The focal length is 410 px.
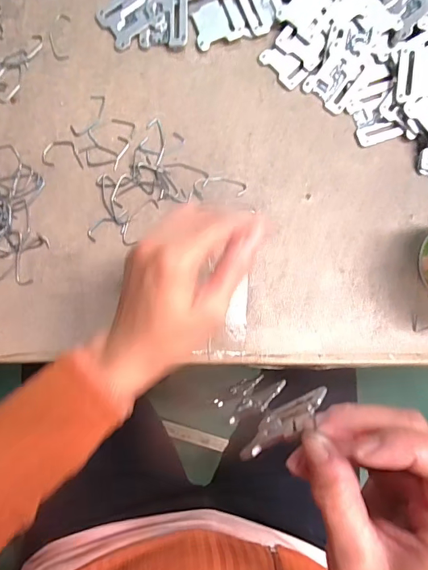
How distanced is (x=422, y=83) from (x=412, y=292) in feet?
0.614

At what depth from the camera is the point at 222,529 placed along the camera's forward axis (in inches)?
14.05

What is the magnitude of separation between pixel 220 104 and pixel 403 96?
0.541ft

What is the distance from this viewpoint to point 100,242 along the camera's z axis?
351 millimetres

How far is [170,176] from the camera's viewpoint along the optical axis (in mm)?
366

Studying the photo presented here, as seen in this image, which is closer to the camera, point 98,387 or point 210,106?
point 98,387

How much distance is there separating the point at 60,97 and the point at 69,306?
0.617 ft

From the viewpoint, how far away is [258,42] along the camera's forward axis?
0.394 metres

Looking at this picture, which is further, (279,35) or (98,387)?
(279,35)

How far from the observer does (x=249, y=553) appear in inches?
13.26

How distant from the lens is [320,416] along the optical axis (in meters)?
0.195

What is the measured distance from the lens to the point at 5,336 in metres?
0.330

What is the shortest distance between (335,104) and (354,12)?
82 mm

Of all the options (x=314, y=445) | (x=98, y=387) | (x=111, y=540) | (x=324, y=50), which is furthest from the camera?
(x=324, y=50)

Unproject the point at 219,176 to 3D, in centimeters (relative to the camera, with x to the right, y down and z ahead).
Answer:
(0.4, -9.6, 37.2)

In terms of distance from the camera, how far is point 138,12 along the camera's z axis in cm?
38.1

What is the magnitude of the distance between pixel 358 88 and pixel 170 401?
2.870 ft

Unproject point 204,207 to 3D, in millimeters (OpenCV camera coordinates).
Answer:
(-9, -68, 365)

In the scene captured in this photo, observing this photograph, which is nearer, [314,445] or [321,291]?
[314,445]

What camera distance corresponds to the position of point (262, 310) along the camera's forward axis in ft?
1.179

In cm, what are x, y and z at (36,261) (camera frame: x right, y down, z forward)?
(-15.1, -2.0, 34.2)

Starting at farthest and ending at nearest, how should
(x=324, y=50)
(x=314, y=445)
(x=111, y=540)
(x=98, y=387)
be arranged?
(x=324, y=50), (x=111, y=540), (x=98, y=387), (x=314, y=445)

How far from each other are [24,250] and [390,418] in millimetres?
298
